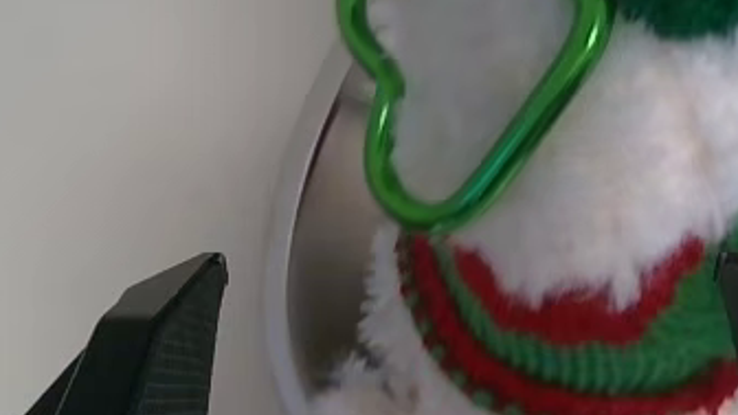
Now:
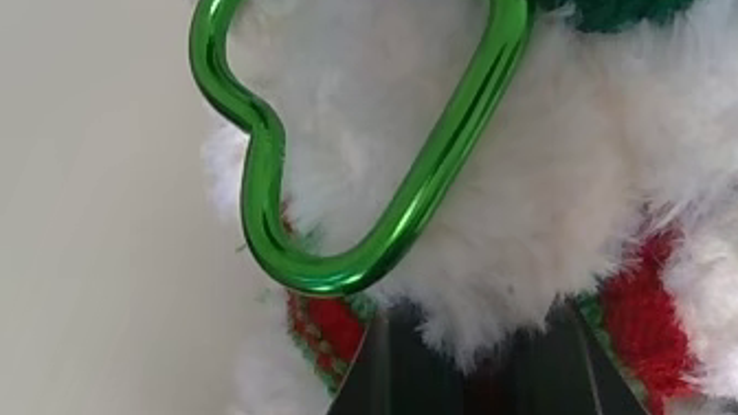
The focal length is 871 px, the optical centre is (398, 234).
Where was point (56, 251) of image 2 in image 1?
[1, 92]
